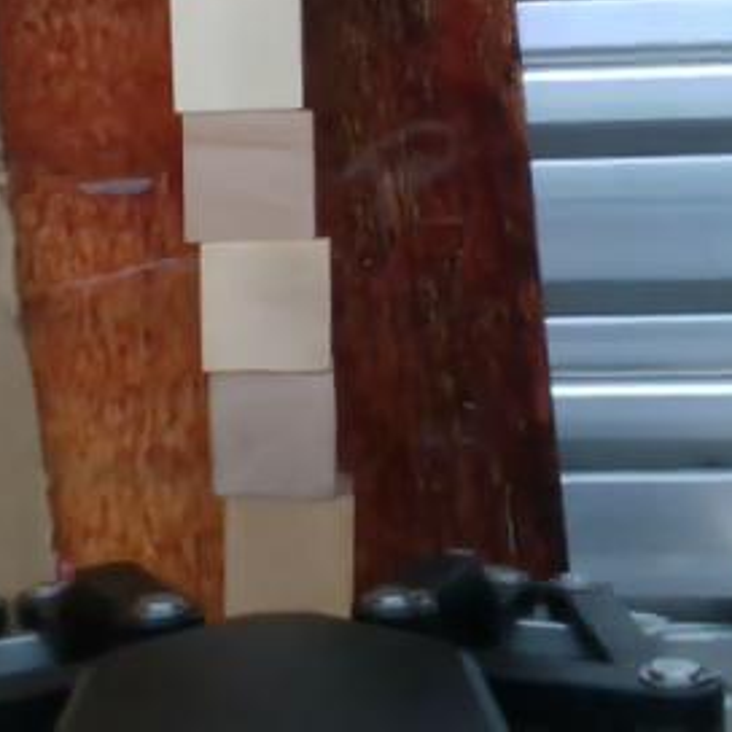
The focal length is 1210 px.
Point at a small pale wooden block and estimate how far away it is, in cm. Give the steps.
Pixel: (265, 275)
Opposite edges: (265, 243), (265, 370)
Span in pixels = 370 − 243 = 127 px
Actual span ≈ 2.9 cm
Distance from the camera = focal length × actual span ÷ span in pixels = 1210 × 2.9 ÷ 127 = 27.6 cm
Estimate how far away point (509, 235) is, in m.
0.305
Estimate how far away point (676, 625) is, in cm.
30.9
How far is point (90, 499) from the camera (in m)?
0.307
